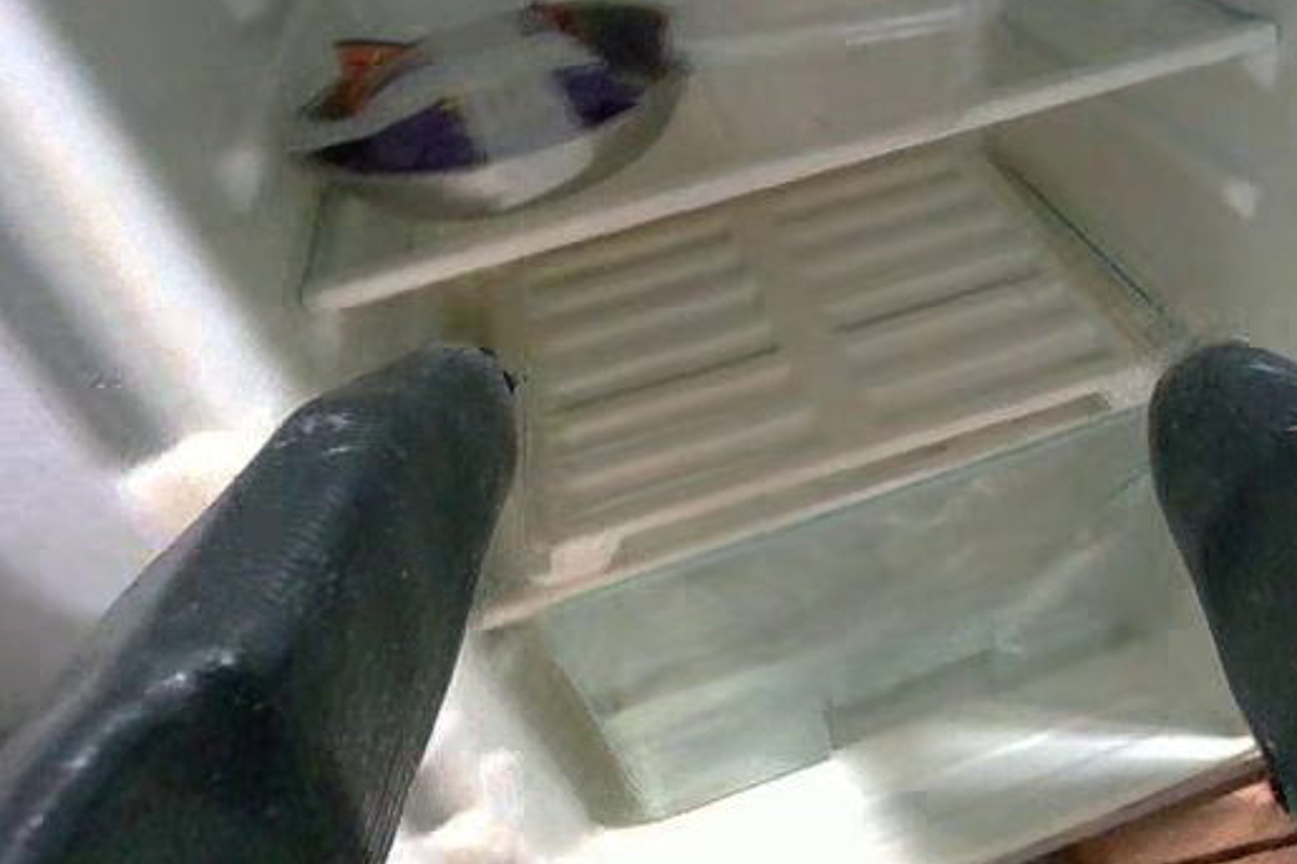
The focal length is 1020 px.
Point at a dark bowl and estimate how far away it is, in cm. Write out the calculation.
Pixel: (484, 99)
Edge pixels: (291, 151), (684, 75)
Size in pixels = √((684 − 291)² + (151 − 75)²) = 400 px
Real size ≈ 15.7 cm
Distance from the camera = focal length × real size ÷ size in pixels = 1020 × 15.7 ÷ 400 = 40.0 cm
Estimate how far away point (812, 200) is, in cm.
64.9
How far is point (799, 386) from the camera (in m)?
0.521
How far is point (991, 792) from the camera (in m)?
0.605
